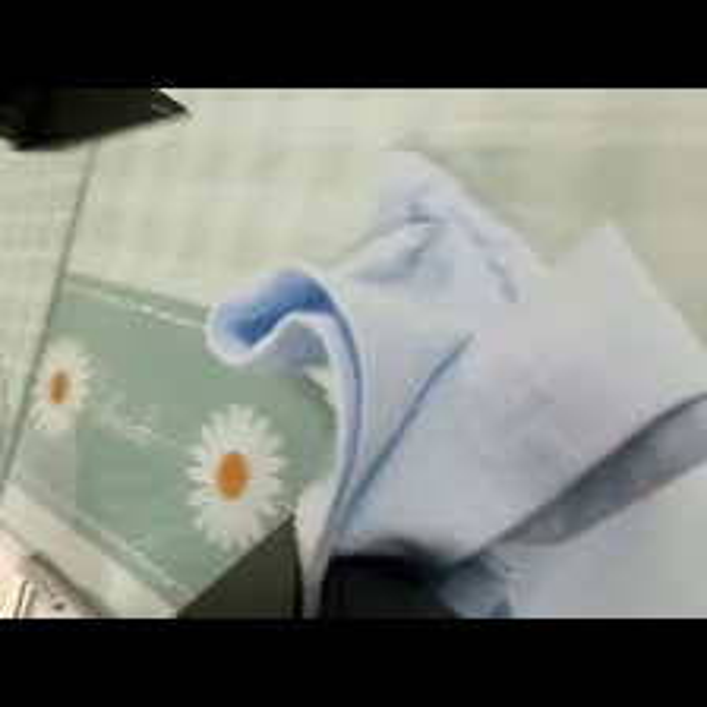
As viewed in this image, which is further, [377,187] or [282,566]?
[377,187]

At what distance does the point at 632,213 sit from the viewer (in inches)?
16.44

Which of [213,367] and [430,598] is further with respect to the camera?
[213,367]

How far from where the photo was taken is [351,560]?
0.526 feet

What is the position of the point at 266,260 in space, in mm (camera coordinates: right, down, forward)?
(-34, -112, 613)

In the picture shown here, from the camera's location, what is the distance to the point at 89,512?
0.739 m

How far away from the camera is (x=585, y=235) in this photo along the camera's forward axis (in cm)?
43.1

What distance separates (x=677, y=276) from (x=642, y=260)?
21 mm

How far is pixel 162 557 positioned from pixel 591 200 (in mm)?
454

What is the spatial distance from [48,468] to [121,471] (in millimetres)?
140

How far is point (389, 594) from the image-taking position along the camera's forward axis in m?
0.141

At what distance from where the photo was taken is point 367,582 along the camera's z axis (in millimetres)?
148

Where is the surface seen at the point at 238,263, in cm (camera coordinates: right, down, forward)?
(-6.1, -11.4, 63.8)

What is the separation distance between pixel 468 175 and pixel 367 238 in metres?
0.086

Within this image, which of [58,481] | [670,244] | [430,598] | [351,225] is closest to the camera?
[430,598]

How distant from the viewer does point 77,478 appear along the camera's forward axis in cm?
76.2

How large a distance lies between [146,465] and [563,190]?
43.7cm

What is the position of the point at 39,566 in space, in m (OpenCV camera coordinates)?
(-0.289, 0.188, 0.782)

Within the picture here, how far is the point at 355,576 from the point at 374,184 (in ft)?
1.445

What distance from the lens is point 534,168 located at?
46.3cm

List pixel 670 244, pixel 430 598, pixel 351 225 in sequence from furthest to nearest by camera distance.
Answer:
pixel 351 225, pixel 670 244, pixel 430 598

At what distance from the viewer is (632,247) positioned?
41.3 cm
